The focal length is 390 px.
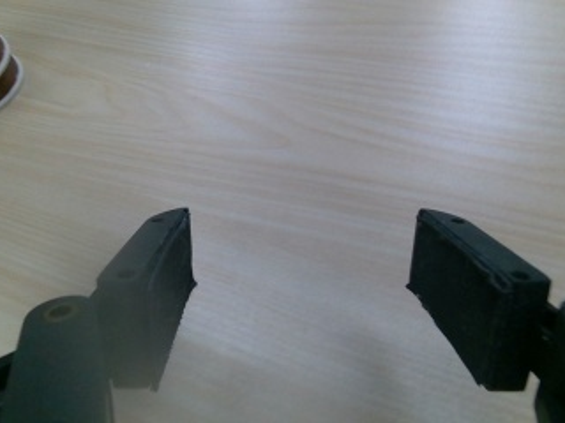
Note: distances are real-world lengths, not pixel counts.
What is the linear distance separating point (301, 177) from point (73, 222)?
10.4 cm

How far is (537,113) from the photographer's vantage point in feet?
0.65

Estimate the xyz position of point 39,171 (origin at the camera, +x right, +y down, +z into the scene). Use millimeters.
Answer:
(-120, -20, 184)

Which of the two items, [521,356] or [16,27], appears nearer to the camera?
[521,356]

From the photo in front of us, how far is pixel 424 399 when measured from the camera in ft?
0.40

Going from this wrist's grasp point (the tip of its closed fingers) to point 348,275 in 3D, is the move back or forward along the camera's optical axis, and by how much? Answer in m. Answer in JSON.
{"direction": "forward", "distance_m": 0.035}

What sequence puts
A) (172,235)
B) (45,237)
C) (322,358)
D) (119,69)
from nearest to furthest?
(172,235) < (322,358) < (45,237) < (119,69)

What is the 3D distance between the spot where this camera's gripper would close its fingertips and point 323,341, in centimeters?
4.5

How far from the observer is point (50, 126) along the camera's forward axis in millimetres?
204

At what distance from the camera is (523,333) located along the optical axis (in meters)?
0.07

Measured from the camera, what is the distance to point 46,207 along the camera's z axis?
171 mm

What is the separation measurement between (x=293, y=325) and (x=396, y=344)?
0.117ft

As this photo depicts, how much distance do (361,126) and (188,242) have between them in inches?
4.98

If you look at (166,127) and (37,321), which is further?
(166,127)

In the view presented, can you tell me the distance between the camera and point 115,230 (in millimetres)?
163

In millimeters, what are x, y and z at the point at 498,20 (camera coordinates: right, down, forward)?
(141, -125, 253)

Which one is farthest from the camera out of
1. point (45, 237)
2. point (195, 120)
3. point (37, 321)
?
point (195, 120)

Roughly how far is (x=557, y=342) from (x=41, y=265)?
0.558 ft

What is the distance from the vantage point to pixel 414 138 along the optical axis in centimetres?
19.1

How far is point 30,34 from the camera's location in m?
0.26

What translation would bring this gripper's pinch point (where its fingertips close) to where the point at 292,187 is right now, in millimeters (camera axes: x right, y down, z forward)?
(0, -17, 62)

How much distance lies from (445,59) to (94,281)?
223 mm

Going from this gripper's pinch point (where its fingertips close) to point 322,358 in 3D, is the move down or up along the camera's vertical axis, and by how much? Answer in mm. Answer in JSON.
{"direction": "down", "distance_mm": 44}

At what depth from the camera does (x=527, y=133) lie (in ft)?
0.63

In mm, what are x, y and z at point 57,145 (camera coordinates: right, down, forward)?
(-118, -35, 195)

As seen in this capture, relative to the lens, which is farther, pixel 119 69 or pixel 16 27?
pixel 16 27

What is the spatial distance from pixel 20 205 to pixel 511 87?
0.26 metres
